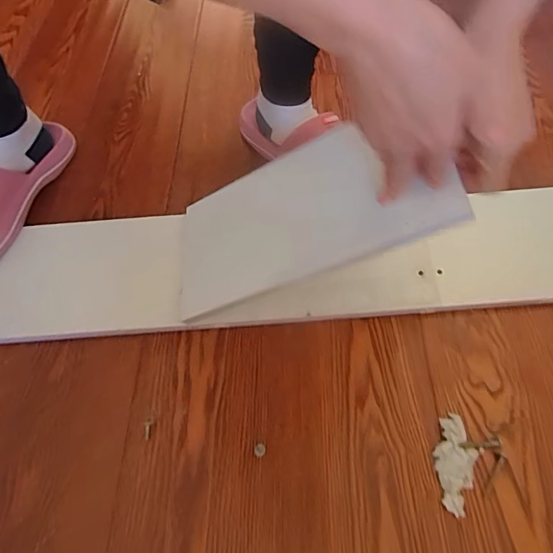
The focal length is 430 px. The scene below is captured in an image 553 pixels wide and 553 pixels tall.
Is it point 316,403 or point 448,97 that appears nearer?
point 448,97

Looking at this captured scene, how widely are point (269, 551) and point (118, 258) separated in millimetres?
329

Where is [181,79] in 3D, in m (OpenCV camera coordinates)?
(-0.152, -0.317, 0.669)

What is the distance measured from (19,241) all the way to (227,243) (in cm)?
25.9

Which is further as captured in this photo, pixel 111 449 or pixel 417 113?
pixel 111 449

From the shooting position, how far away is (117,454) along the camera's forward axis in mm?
427

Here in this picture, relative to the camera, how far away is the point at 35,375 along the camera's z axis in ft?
1.53

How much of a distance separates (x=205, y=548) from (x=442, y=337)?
0.29 m

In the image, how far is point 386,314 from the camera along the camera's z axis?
45.8 cm

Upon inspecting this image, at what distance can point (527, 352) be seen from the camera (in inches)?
17.14

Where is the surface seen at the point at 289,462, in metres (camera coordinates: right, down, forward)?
(0.013, 0.168, 0.413)

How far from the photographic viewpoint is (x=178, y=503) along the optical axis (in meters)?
0.41

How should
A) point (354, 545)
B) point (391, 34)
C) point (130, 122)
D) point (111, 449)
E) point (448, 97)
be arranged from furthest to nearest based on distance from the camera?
point (130, 122)
point (111, 449)
point (354, 545)
point (448, 97)
point (391, 34)

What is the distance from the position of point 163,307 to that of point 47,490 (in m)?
0.19

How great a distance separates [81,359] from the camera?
0.47m

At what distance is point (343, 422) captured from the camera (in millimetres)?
425

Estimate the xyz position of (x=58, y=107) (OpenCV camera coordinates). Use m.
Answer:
(-0.341, -0.267, 0.670)

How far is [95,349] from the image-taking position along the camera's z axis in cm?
47.4

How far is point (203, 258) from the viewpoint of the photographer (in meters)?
0.48

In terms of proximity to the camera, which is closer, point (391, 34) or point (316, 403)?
point (391, 34)

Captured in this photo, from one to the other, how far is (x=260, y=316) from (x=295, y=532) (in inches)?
7.50

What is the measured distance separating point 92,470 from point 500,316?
0.43m

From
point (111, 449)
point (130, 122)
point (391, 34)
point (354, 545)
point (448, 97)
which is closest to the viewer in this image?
point (391, 34)
